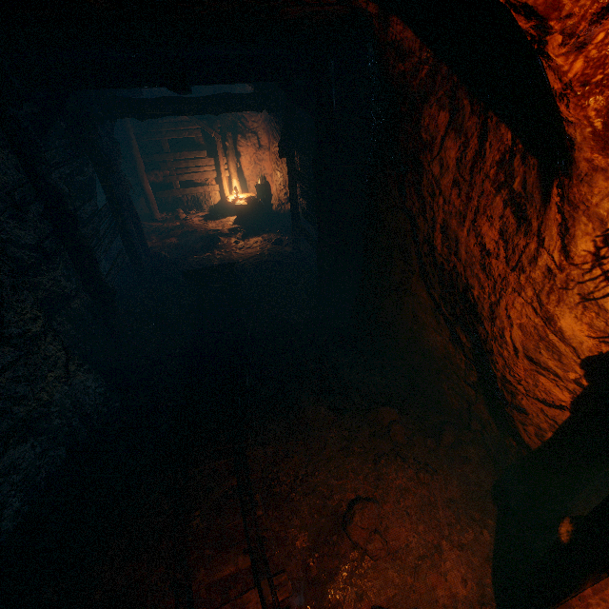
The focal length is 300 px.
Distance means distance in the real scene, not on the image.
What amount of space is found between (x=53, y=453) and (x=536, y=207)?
19.3ft

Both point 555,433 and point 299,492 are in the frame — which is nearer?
point 555,433

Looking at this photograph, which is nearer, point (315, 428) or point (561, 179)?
point (561, 179)

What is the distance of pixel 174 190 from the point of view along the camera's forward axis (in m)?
12.3

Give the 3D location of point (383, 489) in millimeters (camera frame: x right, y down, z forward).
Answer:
(897, 2114, 3479)

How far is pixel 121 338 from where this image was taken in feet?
19.0

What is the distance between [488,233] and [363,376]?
3.05m

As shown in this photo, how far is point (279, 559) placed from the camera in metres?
3.12

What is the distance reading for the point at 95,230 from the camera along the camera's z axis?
20.0 ft

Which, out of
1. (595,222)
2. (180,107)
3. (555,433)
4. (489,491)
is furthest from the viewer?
(180,107)

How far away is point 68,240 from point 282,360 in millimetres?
3823

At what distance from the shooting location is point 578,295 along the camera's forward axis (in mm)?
2006

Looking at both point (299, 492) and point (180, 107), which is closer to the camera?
point (299, 492)

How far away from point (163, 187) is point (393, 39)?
1244 centimetres

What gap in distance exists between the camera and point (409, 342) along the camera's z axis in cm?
460

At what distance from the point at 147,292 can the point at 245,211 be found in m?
5.77

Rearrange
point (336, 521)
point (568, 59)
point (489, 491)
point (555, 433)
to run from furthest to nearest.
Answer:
1. point (489, 491)
2. point (336, 521)
3. point (555, 433)
4. point (568, 59)

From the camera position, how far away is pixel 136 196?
1274 cm

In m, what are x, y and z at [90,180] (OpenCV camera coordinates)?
(-4.89, -2.84, 6.97)

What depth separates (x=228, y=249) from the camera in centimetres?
982

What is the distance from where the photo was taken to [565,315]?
212 centimetres

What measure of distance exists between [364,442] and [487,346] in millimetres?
2006

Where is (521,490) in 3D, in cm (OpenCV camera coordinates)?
(234, 200, 327)
